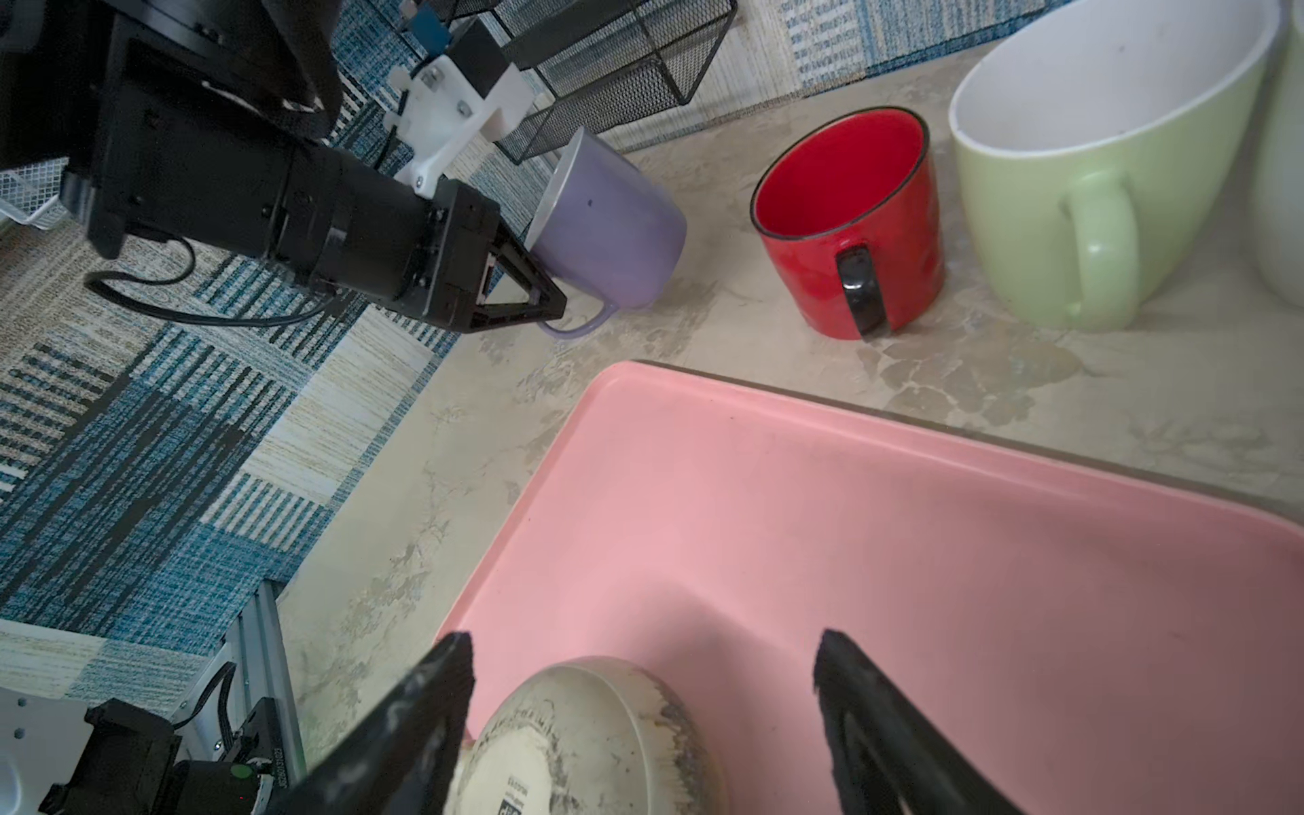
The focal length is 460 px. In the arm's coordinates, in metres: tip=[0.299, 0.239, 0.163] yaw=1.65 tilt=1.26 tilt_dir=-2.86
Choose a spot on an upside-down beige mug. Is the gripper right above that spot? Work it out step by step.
Upside-down beige mug: at (585, 741)
Going straight down, the gripper lands at: (837, 748)
Error right in the picture ≈ -0.062 m
Error up in the picture ≈ -0.001 m
Picture right, in the arm's axes = (cos(yaw), sin(yaw)) = (cos(1.65), sin(1.65)) = (-0.079, 0.997)
Picture up, in the arm's axes = (-sin(yaw), cos(yaw)) = (-0.997, -0.079)
Move = error right * picture right + error up * picture up = -0.062 * (-0.079, 0.997) + (-0.001) * (-0.997, -0.079) = (0.006, -0.062) m
New position = tip + move = (0.299, 0.239) + (0.006, -0.062) = (0.305, 0.177) m
Distance to move = sqrt(0.006^2 + (-0.062)^2) = 0.062 m
Lined up (within 0.02 m)? 0.062 >= 0.02, so no
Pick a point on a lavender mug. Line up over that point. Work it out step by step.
Lavender mug: at (614, 226)
Going straight down, the gripper lands at: (837, 748)
Error right in the picture ≈ -0.031 m
Error up in the picture ≈ 0.235 m
Picture right, in the arm's axes = (cos(yaw), sin(yaw)) = (cos(1.65), sin(1.65)) = (-0.079, 0.997)
Picture up, in the arm's axes = (-sin(yaw), cos(yaw)) = (-0.997, -0.079)
Move = error right * picture right + error up * picture up = -0.031 * (-0.079, 0.997) + 0.235 * (-0.997, -0.079) = (-0.232, -0.049) m
New position = tip + move = (0.299, 0.239) + (-0.232, -0.049) = (0.067, 0.190) m
Distance to move = sqrt((-0.232)^2 + (-0.049)^2) = 0.237 m
Already lined up (within 0.02 m)? 0.237 >= 0.02, so no
